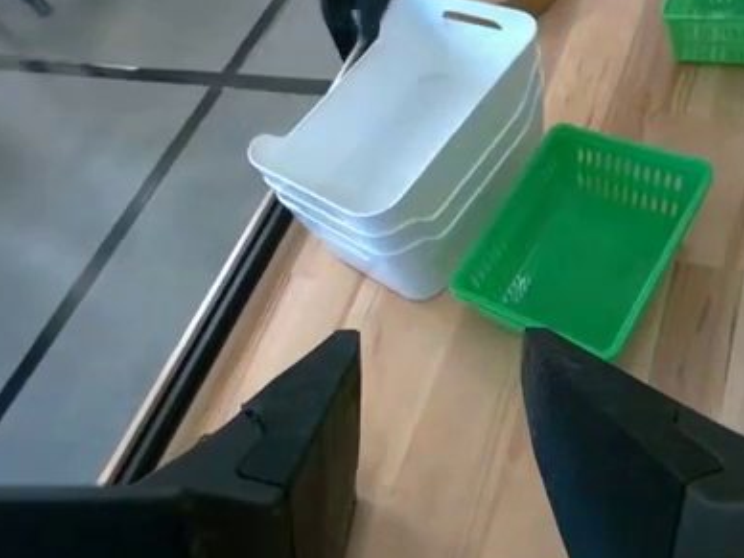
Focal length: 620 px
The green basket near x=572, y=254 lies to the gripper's right.
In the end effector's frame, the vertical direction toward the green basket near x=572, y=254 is down.
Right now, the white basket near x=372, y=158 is 14.6 inches from the gripper tips.
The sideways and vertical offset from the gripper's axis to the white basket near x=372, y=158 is 1.0 inches left and 1.5 inches down.
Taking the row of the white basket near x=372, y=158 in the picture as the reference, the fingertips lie below it.
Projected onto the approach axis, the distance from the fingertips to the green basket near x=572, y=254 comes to 13.2 inches.
